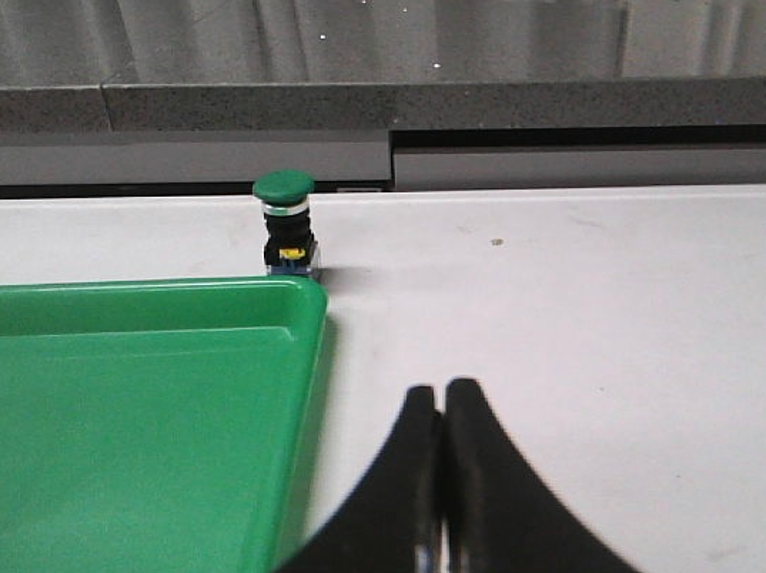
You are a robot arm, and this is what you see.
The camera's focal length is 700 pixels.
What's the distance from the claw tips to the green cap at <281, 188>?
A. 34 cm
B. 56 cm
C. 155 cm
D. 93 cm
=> A. 34 cm
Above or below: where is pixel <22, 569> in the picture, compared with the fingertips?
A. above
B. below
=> B. below
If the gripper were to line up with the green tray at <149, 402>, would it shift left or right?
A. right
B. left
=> B. left
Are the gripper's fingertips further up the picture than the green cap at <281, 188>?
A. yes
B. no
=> B. no
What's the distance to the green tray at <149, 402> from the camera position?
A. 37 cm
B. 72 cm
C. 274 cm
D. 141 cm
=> A. 37 cm
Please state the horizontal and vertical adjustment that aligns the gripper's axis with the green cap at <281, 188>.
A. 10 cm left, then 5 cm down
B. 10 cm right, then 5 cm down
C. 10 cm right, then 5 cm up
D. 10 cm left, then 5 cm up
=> A. 10 cm left, then 5 cm down
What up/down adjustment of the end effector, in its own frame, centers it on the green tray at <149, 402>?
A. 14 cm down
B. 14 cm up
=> A. 14 cm down
